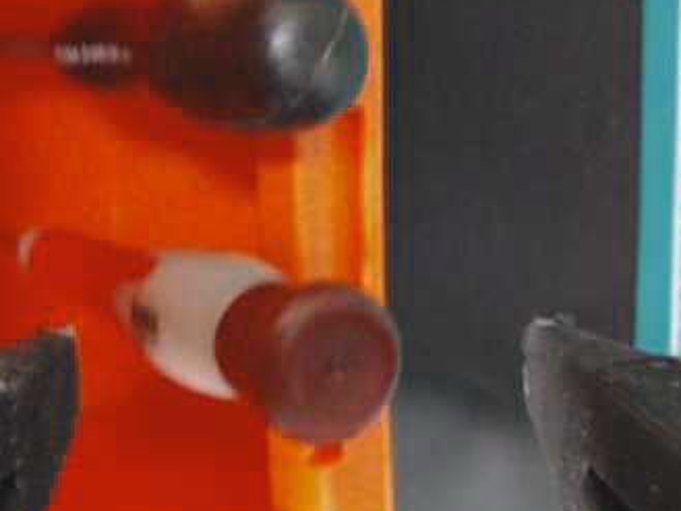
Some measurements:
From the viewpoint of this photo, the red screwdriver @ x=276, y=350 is 0.15 m away.
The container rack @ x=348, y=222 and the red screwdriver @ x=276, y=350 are 0.04 m apart.
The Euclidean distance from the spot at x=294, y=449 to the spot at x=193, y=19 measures 0.07 m.
